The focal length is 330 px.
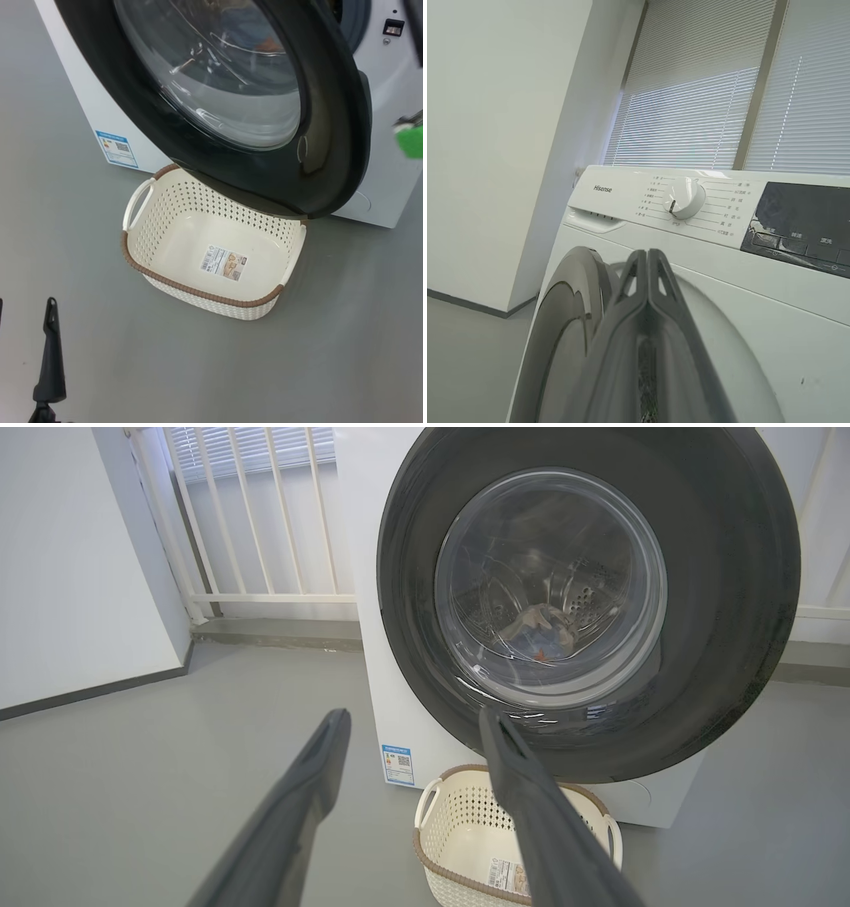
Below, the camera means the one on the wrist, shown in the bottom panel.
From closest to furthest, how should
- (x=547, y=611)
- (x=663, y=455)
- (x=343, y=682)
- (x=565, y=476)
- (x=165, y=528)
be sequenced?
(x=663, y=455), (x=565, y=476), (x=547, y=611), (x=343, y=682), (x=165, y=528)

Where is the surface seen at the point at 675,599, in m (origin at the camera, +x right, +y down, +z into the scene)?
(0.302, -0.069, 0.379)

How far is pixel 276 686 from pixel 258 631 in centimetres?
52.7

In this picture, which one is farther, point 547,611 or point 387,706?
point 387,706

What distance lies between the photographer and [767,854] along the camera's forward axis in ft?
1.686

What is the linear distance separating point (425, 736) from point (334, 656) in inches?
37.02

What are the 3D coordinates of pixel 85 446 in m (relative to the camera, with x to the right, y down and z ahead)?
(-1.158, -0.725, 1.028)

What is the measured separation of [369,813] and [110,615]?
4.379ft

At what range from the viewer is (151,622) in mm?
1301

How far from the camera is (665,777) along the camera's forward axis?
51.9 centimetres

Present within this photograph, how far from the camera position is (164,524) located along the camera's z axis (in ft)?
5.150

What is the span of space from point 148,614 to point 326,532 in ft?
2.613

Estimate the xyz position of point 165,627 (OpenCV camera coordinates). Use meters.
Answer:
(-1.088, -0.130, 1.346)

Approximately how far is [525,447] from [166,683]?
5.141ft

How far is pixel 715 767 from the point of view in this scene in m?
0.710

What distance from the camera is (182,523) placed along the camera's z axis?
1.612 metres

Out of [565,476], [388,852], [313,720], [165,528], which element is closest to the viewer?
[565,476]

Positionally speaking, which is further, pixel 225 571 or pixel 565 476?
pixel 225 571

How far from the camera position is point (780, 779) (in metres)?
0.657

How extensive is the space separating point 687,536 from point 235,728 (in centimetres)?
114.1

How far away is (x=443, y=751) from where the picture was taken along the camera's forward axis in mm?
625

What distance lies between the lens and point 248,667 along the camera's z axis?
1421 millimetres

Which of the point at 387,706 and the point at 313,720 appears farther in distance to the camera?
the point at 313,720
